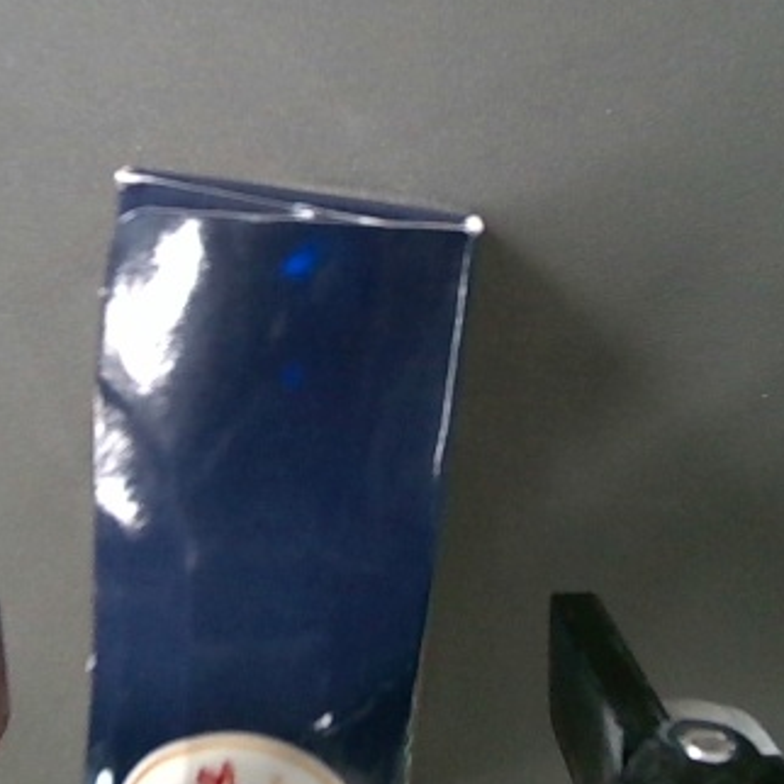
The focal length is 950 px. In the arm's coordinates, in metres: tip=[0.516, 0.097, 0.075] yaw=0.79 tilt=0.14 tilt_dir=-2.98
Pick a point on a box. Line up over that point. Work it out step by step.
Box: at (269, 527)
Going straight down, the gripper lands at: (268, 597)
Gap right in the picture ≈ 0.006 m
Gap up in the picture ≈ 0.022 m
Picture right, in the arm's axes = (cos(yaw), sin(yaw)) = (cos(0.79), sin(0.79)) = (0.704, 0.710)
Picture up, in the arm's axes = (-sin(yaw), cos(yaw)) = (-0.710, 0.704)
Move = gap right × picture right + gap up × picture up = 0.006 × (0.704, 0.710) + 0.022 × (-0.710, 0.704) = (-0.011, 0.020) m
Target = tip + move = (0.516, 0.097) + (-0.011, 0.020) = (0.505, 0.117) m
Length of the move = √((-0.011)² + 0.020²) = 0.023 m
Lined up to begin with (within 0.02 m)? 0.023 ≥ 0.02, so no
